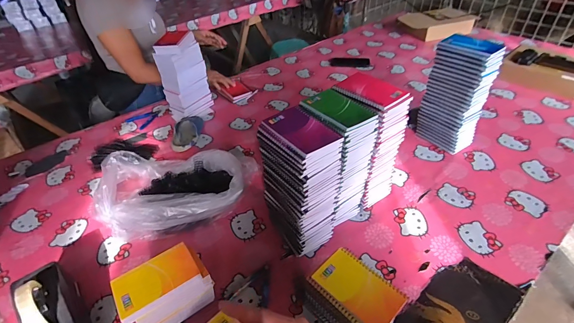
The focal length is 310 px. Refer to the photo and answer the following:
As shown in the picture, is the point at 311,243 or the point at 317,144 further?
the point at 311,243

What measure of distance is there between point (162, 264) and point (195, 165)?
0.359 m

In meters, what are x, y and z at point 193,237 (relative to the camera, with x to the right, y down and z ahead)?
(-0.217, 0.176, 0.719)

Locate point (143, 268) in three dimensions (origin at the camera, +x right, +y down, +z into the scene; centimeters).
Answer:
(-24.9, 18.5, 54.1)

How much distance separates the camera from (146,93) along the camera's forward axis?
1262 millimetres

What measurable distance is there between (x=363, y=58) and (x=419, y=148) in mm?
696

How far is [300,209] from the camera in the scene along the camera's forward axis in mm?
574

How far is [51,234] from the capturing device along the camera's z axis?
76.3 cm

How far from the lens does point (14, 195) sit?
877 millimetres

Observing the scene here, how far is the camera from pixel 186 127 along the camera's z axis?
1.027 meters

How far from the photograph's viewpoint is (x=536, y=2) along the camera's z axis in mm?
1471

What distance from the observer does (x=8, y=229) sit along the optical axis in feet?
2.576

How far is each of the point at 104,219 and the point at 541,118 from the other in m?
1.326

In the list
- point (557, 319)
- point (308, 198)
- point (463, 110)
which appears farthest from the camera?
point (557, 319)

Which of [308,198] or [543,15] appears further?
[543,15]

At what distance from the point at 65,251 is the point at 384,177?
769 millimetres

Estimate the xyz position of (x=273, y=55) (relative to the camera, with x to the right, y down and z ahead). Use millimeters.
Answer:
(-105, -826, 2438)

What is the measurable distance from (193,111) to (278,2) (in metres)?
1.856

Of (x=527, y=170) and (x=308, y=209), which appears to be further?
(x=527, y=170)

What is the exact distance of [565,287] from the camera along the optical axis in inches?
61.55

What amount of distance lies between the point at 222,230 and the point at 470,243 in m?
0.561

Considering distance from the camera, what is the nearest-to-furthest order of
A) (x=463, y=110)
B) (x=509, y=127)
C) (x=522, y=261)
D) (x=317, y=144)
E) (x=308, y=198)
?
(x=317, y=144), (x=308, y=198), (x=522, y=261), (x=463, y=110), (x=509, y=127)

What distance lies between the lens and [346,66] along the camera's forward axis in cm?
142.2
